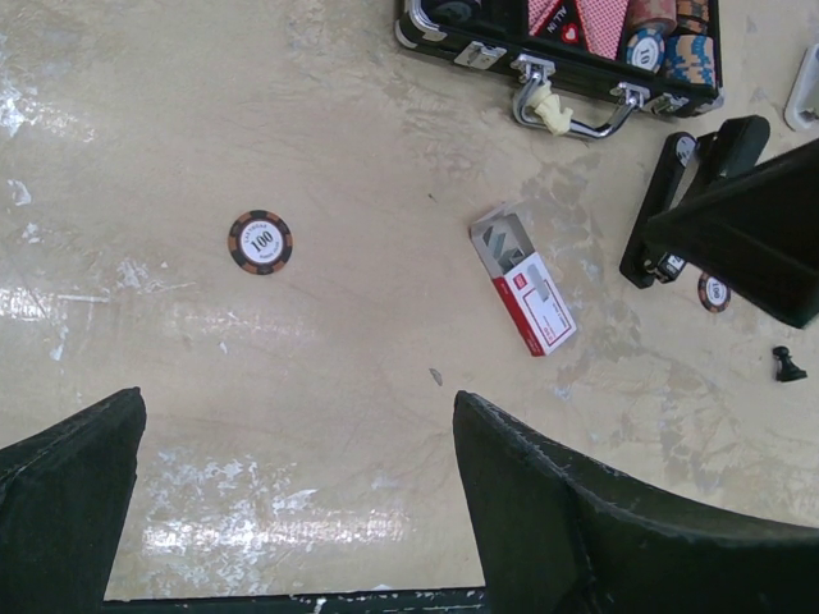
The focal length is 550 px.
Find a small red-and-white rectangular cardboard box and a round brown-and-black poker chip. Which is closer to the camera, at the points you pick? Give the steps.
Small red-and-white rectangular cardboard box: pixel (513, 262), depth ≈ 39.4 cm
Round brown-and-black poker chip: pixel (261, 239), depth ≈ 33.7 cm
Comparison: 33.7 < 39.4
Closer to the camera: round brown-and-black poker chip
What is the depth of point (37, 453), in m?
0.097
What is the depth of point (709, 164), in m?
0.432
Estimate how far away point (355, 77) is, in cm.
37.2
